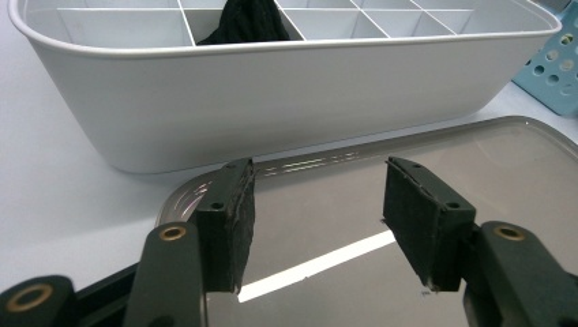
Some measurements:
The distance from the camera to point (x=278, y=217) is 6.1 in.
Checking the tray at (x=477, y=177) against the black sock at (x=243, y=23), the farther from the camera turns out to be the tray.
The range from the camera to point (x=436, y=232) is 2.8 in.
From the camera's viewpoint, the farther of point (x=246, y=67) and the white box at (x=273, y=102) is the white box at (x=273, y=102).
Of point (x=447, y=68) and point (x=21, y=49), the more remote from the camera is point (x=21, y=49).
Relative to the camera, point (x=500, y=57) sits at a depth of 7.4 in.
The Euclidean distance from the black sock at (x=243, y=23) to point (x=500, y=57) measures 6.5 in.
